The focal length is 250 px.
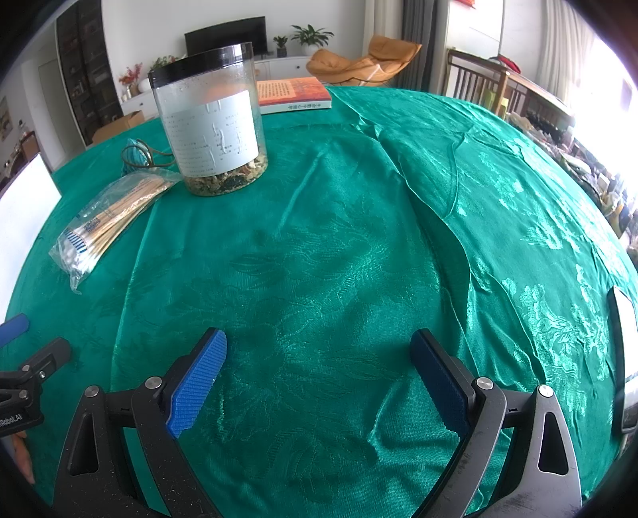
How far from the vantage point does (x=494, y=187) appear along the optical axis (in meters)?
0.199

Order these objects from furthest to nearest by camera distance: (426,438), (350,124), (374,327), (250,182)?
(350,124), (250,182), (374,327), (426,438)

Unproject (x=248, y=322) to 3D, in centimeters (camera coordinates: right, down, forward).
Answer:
(-3.5, 3.0, 12.3)

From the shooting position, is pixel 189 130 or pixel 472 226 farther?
pixel 472 226

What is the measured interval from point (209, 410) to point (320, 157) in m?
0.222

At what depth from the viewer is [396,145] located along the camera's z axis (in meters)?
0.234

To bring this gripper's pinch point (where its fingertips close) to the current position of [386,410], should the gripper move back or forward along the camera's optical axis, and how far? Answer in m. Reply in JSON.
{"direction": "back", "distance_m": 0.036}

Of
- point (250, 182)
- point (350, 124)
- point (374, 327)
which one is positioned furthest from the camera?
point (350, 124)

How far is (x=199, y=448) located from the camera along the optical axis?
80 millimetres

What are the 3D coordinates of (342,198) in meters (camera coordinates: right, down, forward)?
(0.020, -0.050, 0.182)

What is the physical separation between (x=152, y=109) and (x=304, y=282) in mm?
3002

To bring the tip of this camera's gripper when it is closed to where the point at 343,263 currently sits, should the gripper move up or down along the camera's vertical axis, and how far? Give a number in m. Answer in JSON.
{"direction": "up", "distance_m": 0.037}

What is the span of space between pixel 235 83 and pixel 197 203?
0.104 metres

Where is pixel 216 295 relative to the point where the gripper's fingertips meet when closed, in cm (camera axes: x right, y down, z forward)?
(-5.8, -1.9, 0.4)

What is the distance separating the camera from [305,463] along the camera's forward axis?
0.260 feet

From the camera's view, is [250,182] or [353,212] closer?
[353,212]

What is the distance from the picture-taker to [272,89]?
1.078ft

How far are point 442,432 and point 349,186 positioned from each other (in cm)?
18.1

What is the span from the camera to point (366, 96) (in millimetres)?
368

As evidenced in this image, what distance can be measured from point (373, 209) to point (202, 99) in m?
0.143

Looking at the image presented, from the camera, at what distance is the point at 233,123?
0.477 feet

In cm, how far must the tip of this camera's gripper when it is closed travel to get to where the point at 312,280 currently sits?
2.9

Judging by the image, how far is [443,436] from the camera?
0.081m

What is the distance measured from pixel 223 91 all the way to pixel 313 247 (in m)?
0.122

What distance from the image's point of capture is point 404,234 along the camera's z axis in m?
0.158

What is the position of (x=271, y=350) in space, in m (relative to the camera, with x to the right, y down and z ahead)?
(-0.022, 0.042, 0.113)

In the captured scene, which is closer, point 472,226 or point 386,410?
point 386,410
